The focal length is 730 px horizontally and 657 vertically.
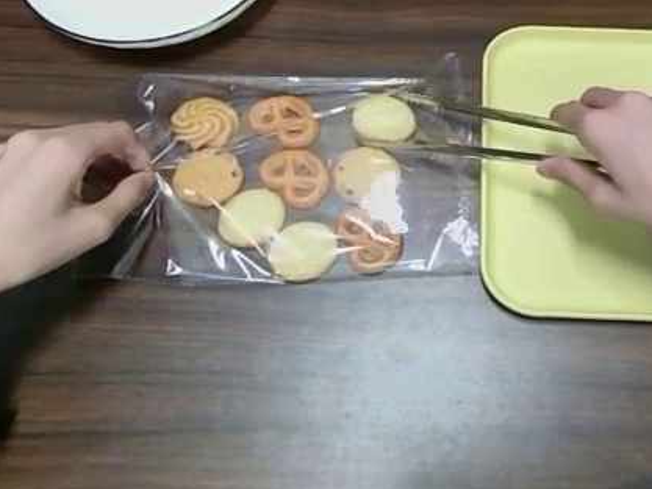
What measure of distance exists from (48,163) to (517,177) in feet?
0.864

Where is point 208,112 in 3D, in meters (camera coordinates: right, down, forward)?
(-0.075, -0.095, 0.485)

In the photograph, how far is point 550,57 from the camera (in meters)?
0.453

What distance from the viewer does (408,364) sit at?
0.431m

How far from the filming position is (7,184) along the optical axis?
1.244ft

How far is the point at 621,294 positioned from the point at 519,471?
0.123m

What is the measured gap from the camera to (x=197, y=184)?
0.475m

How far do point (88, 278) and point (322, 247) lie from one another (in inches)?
5.38

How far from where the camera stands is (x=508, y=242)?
17.46 inches

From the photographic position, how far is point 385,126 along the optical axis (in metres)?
0.477

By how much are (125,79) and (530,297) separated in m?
0.313

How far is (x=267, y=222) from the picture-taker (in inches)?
18.18

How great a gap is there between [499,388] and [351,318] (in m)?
0.095

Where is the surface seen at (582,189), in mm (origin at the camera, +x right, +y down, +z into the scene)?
(134, -30, 369)

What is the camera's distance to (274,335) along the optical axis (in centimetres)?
44.7

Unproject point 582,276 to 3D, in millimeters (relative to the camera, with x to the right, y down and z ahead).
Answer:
(154, 23, 433)

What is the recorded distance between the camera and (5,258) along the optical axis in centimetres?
37.8

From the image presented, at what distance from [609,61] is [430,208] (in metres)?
0.158
